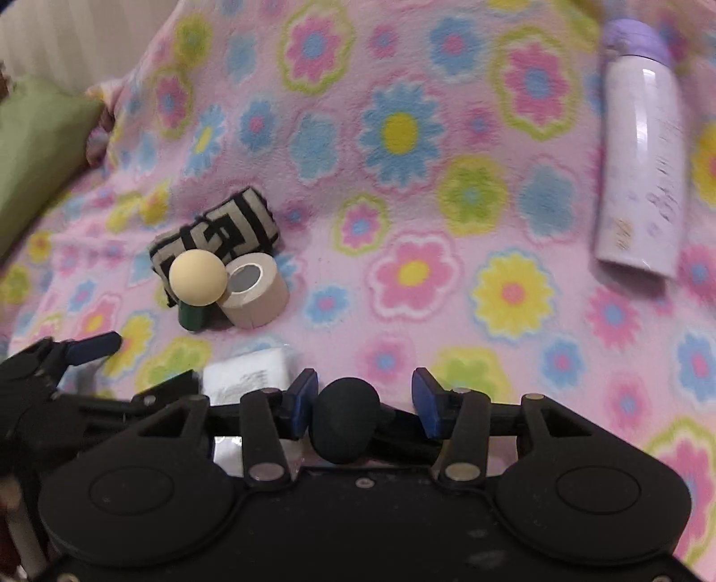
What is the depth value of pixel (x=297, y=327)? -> ~8.4 in.
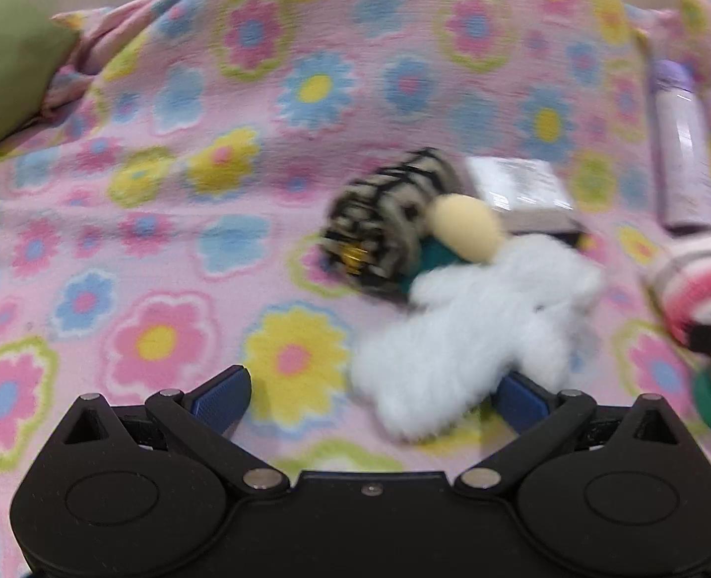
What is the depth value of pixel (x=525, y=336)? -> ~4.9 in.
